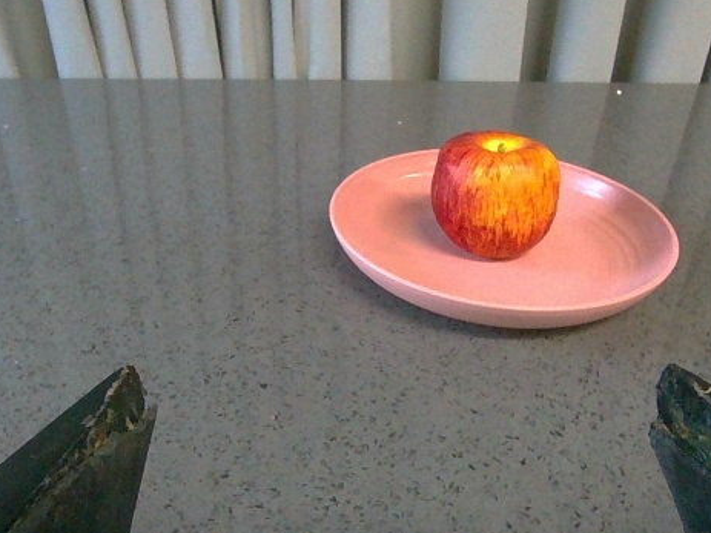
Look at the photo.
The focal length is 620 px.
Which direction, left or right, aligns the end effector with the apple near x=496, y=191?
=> right
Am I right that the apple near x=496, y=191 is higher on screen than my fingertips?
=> yes
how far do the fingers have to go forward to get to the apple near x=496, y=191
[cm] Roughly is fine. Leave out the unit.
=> 21
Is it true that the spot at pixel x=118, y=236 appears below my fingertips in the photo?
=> no
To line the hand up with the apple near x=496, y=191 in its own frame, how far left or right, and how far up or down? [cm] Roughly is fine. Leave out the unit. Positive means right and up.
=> (8, -7)
